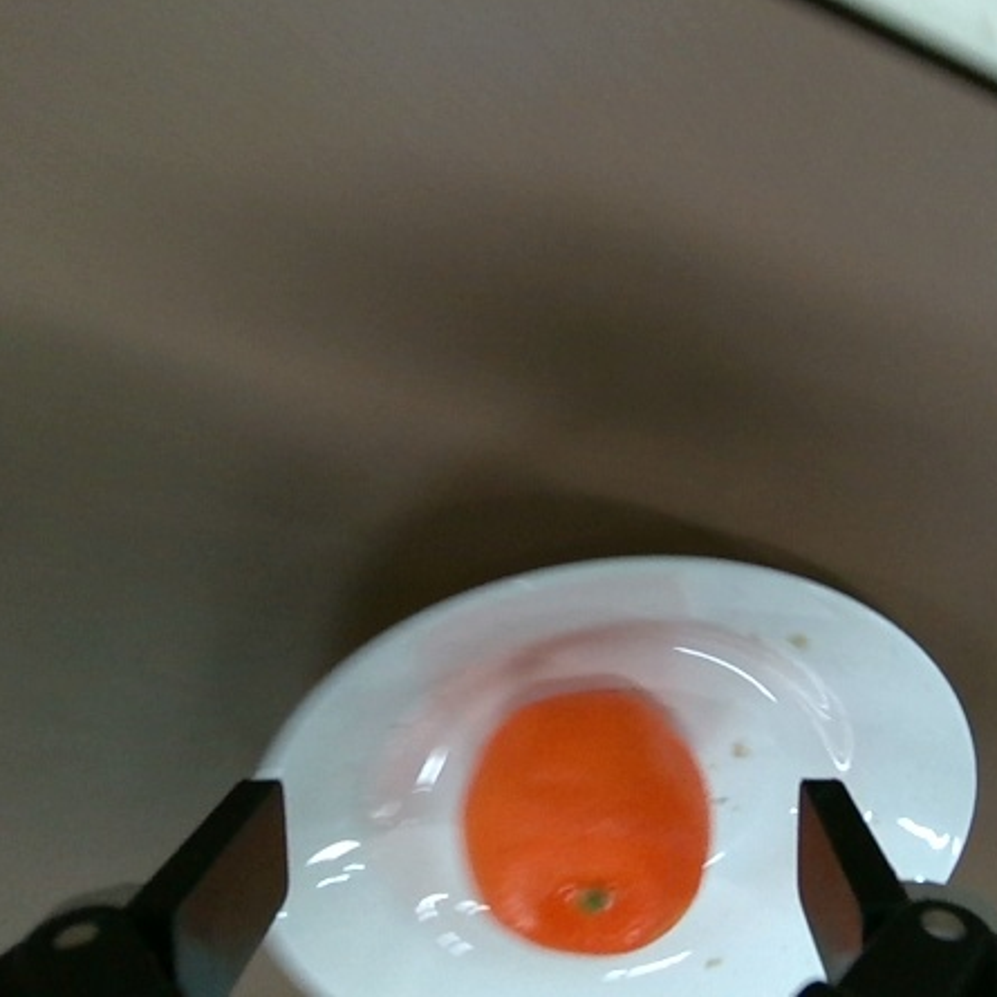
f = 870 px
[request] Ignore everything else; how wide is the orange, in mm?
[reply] 74 mm
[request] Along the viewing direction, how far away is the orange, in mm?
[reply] 243 mm
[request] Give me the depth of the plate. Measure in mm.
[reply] 274 mm
